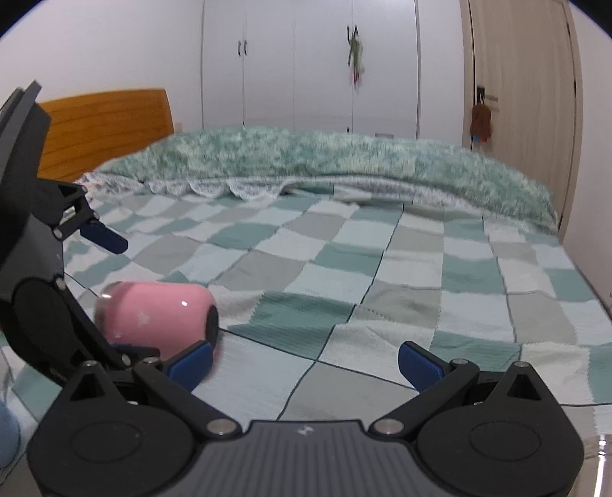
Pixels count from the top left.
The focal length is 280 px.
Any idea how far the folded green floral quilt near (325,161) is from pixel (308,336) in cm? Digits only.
58.9

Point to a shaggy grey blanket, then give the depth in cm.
Shaggy grey blanket not visible

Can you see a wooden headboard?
Yep

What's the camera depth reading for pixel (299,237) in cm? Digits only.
49.3

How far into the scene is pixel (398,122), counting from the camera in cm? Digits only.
154.5

